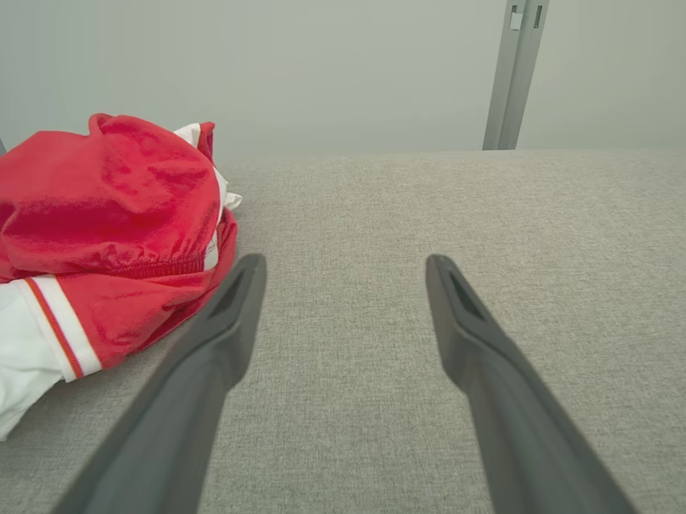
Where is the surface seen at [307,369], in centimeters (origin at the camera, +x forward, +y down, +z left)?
(21.4, 6.0, 1.9)

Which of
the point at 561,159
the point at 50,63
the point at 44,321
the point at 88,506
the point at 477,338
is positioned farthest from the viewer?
the point at 50,63

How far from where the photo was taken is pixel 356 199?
35.3 cm

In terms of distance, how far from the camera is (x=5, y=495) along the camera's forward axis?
6.54 inches

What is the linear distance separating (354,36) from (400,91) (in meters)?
0.125

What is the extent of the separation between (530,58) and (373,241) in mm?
608

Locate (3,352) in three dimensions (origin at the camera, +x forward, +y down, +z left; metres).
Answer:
(0.171, 0.043, 0.152)

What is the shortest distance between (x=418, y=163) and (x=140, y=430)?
1.287 feet

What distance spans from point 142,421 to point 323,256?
0.223 meters

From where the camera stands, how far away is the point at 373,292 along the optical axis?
0.257 m

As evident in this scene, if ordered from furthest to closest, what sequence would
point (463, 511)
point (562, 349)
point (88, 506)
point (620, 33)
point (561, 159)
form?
point (620, 33), point (561, 159), point (562, 349), point (463, 511), point (88, 506)

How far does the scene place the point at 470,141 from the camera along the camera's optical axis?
2.576ft

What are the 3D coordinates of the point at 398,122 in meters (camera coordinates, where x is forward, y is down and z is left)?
(0.743, -0.253, -0.104)

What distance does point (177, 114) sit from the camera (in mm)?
684

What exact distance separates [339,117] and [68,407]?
637 millimetres

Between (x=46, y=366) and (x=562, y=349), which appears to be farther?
(x=562, y=349)

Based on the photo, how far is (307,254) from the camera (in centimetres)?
28.8

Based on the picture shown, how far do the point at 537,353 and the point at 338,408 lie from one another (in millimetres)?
113

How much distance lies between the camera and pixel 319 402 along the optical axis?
0.200m

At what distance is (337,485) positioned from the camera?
0.173 m

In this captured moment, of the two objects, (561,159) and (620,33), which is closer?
(561,159)

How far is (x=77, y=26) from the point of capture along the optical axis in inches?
22.89
